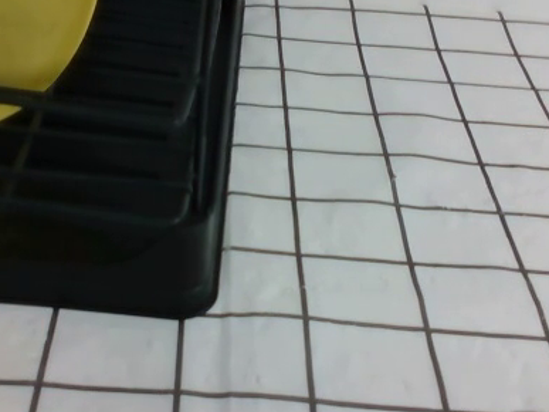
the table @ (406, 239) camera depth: 42 cm
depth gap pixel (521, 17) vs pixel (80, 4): 26 cm
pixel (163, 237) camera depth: 34 cm
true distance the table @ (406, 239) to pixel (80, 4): 19 cm
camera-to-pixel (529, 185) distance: 47 cm
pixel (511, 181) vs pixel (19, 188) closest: pixel (19, 188)
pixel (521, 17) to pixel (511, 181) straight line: 21 cm
